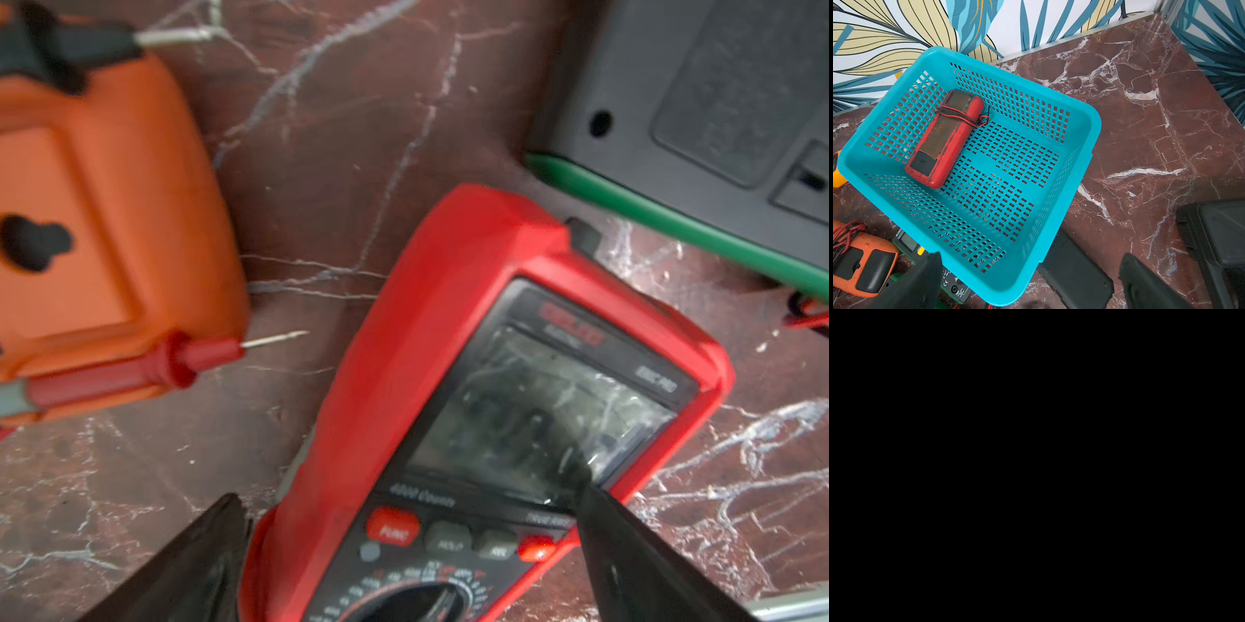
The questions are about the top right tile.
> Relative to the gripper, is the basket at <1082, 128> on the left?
No.
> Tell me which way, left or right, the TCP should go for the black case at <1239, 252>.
Right.
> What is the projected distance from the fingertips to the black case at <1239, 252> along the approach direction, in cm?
About 8.8 centimeters.
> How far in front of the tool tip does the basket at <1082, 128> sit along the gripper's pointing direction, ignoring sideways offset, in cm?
About 20.6 centimeters.
